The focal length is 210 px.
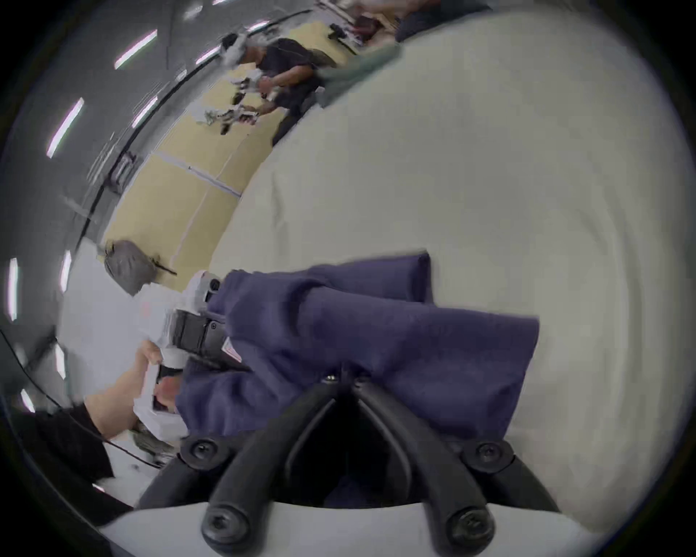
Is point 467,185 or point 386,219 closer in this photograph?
point 467,185

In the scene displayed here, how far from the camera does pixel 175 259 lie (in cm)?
121.1

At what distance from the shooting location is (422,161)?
14.9 centimetres

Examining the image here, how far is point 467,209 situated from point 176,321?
28.1 cm

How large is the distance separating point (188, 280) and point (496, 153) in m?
1.791

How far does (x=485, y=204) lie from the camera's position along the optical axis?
10.3 centimetres

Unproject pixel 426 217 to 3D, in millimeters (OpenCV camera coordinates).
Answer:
(54, -43, 131)

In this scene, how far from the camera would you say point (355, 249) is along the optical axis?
17.0 centimetres

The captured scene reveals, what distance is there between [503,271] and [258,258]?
34.3cm

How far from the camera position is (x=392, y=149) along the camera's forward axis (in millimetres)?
185

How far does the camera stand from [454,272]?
107 mm

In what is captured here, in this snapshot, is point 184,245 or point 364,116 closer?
point 364,116

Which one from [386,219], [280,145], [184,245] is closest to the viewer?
[386,219]

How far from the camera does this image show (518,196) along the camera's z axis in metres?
0.087

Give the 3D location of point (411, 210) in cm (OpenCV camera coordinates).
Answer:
(4.7, -5.1, 14.2)

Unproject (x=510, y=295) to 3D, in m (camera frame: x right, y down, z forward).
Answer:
(0.080, 0.008, 0.081)

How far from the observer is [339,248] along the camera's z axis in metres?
0.185

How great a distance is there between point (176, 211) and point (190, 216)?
0.406 feet

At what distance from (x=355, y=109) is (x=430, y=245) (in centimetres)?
37.5

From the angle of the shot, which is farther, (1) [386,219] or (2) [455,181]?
(1) [386,219]

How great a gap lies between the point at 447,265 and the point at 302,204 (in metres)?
0.236

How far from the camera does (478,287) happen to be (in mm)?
95

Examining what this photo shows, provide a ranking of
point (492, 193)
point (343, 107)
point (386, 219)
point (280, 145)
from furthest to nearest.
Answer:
point (280, 145)
point (343, 107)
point (386, 219)
point (492, 193)
